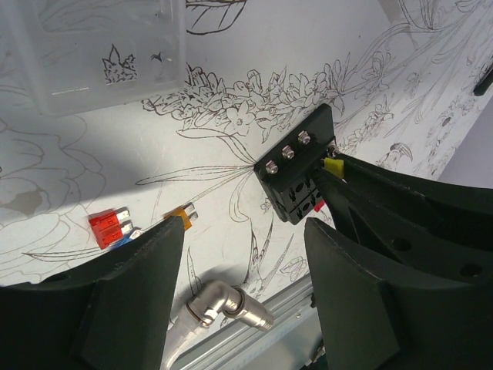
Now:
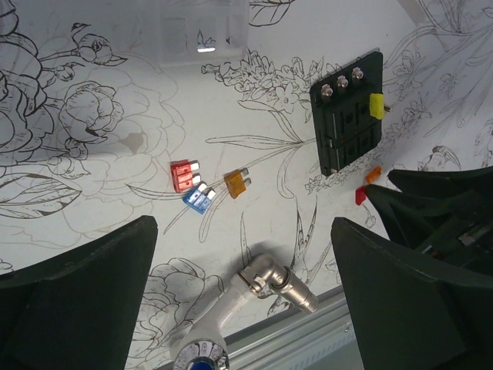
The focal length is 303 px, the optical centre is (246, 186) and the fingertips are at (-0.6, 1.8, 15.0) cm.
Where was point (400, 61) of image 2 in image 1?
[370, 64]
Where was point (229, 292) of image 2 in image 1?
[177, 328]
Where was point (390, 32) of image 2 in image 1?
[363, 33]
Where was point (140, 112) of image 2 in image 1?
[30, 165]
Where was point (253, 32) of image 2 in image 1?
[194, 43]
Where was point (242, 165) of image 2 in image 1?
[186, 200]
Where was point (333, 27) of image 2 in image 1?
[300, 30]
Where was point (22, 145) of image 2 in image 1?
out of view
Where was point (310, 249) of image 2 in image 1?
[265, 261]
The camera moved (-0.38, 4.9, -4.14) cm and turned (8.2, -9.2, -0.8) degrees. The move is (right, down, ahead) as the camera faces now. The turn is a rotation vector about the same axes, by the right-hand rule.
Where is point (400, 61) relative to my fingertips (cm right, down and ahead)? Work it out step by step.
Same point in image 1: (370, 64)
Lens distortion: small
Corrected for the turn = (370, 64) rotated by (-8.2, 9.2, 0.8) degrees = (425, 106)
Disparity in y = 106 - 61 = 45 px
Pixels from centre = 106 - 186 = -80 px
Depth = (focal length · move down - pixels from centre · move ahead) / disparity = (303 · 4.9 - (-80) · (-4.14)) / 45 = (1484.7 - 331.2) / 45 = 1153.5 / 45 = 25.6 cm
Right of the camera ≈ 13.2 cm
Down from the camera ≈ -10.7 cm
Offset = (right, down, depth) - fingertips = (13.2, -10.7, 25.6) - (-0.6, 1.8, 15.0) = (13.8, -12.5, 10.6) cm
Is that point where the fingertips would close? no
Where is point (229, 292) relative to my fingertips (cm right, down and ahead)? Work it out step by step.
Same point in image 1: (177, 328)
Lens distortion: small
Corrected for the turn = (177, 328) rotated by (-8.2, 9.2, 0.8) degrees = (221, 380)
Disparity in y = 380 - 292 = 88 px
Pixels from centre = 380 - 186 = 194 px
Depth = (focal length · move down - pixels from centre · move ahead) / disparity = (303 · 4.9 - 194 · (-4.14)) / 88 = (1484.7 - (-803.16)) / 88 = 2287.86 / 88 = 26.0 cm
Right of the camera = (x - centre x) · depth / focal length = (229 - 246) · 26.0 / 303 = -1.5 cm
Down from the camera = (y - centre y) · depth / focal length = (292 - 186) · 26.0 / 303 = 9.1 cm
Offset = (right, down, depth) - fingertips = (-1.5, 9.1, 26.0) - (-0.6, 1.8, 15.0) = (-0.9, 7.3, 11.0) cm
Is that point where the fingertips would close? no
